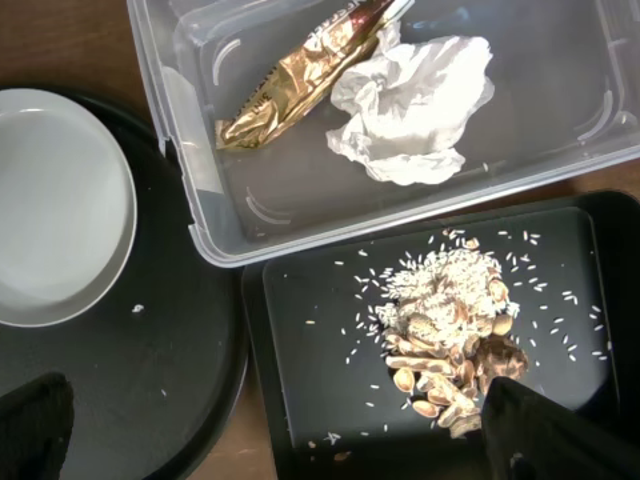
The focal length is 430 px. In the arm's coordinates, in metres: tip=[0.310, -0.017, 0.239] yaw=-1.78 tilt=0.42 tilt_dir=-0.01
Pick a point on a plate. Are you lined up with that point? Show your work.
Plate: at (26, 195)
Going straight down, the gripper lands at: (304, 279)
Error right in the image ≈ -0.231 m
Error up in the image ≈ 0.066 m
Image right, in the arm's axes = (cos(yaw), sin(yaw)) = (cos(-1.78), sin(-1.78)) = (-0.208, -0.978)
Image up, in the arm's axes = (-sin(yaw), cos(yaw)) = (0.978, -0.208)
Move = error right × image right + error up × image up = -0.231 × (-0.208, -0.978) + 0.066 × (0.978, -0.208) = (0.113, 0.212) m
Goal = tip + move = (0.310, -0.017) + (0.113, 0.212) = (0.423, 0.195) m
Distance to move = √(0.113² + 0.212²) = 0.240 m
Lined up (within 0.02 m)? 0.240 ≥ 0.02, so no
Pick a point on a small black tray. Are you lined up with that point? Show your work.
Small black tray: at (591, 255)
Going straight down, the gripper lands at: (304, 279)
Error right in the image ≈ 0.212 m
Error up in the image ≈ 0.022 m
Image right, in the arm's axes = (cos(yaw), sin(yaw)) = (cos(-1.78), sin(-1.78)) = (-0.208, -0.978)
Image up, in the arm's axes = (-sin(yaw), cos(yaw)) = (0.978, -0.208)
Move = error right × image right + error up × image up = 0.212 × (-0.208, -0.978) + 0.022 × (0.978, -0.208) = (-0.023, -0.212) m
Goal = tip + move = (0.310, -0.017) + (-0.023, -0.212) = (0.287, -0.229) m
Distance to move = √((-0.023)² + (-0.212)²) = 0.213 m
Lined up (within 0.02 m)? 0.213 ≥ 0.02, so no
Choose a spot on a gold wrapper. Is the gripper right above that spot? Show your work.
Gold wrapper: at (339, 46)
Going straight down, the gripper lands at: (304, 279)
Error right in the image ≈ 0.024 m
Error up in the image ≈ 0.168 m
Image right, in the arm's axes = (cos(yaw), sin(yaw)) = (cos(-1.78), sin(-1.78)) = (-0.208, -0.978)
Image up, in the arm's axes = (-sin(yaw), cos(yaw)) = (0.978, -0.208)
Move = error right × image right + error up × image up = 0.024 × (-0.208, -0.978) + 0.168 × (0.978, -0.208) = (0.159, -0.058) m
Goal = tip + move = (0.310, -0.017) + (0.159, -0.058) = (0.469, -0.075) m
Distance to move = √(0.159² + (-0.058)²) = 0.169 m
Lined up (within 0.02 m)? 0.169 ≥ 0.02, so no
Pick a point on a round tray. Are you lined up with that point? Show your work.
Round tray: at (152, 362)
Going straight down, the gripper lands at: (304, 279)
Error right in the image ≈ -0.123 m
Error up in the image ≈ -0.070 m
Image right, in the arm's axes = (cos(yaw), sin(yaw)) = (cos(-1.78), sin(-1.78)) = (-0.208, -0.978)
Image up, in the arm's axes = (-sin(yaw), cos(yaw)) = (0.978, -0.208)
Move = error right × image right + error up × image up = -0.123 × (-0.208, -0.978) + (-0.070) × (0.978, -0.208) = (-0.043, 0.135) m
Goal = tip + move = (0.310, -0.017) + (-0.043, 0.135) = (0.267, 0.118) m
Distance to move = √((-0.043)² + 0.135²) = 0.142 m
Lined up (within 0.02 m)? 0.142 ≥ 0.02, so no
